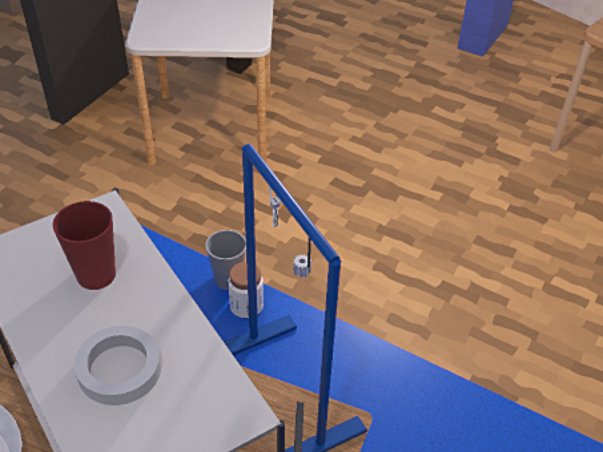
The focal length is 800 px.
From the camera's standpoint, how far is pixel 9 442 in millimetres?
1255

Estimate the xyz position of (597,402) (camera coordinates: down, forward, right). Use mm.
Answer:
(462, 2091, 772)

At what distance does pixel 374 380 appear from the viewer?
1376 millimetres

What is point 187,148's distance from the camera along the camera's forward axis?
2788 millimetres

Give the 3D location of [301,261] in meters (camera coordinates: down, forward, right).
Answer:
(0.048, 1.068, 0.000)

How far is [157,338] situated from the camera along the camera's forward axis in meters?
1.055

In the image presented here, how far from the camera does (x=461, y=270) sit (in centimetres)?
240.9

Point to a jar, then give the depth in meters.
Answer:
(240, 290), 1.411 meters

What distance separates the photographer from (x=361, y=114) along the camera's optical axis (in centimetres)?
294.2

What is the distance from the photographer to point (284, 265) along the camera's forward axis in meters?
2.408

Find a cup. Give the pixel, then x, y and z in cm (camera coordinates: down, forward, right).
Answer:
[225,247], at (4.2, 151.2, -14.5)

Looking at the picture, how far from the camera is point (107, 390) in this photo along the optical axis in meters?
0.967
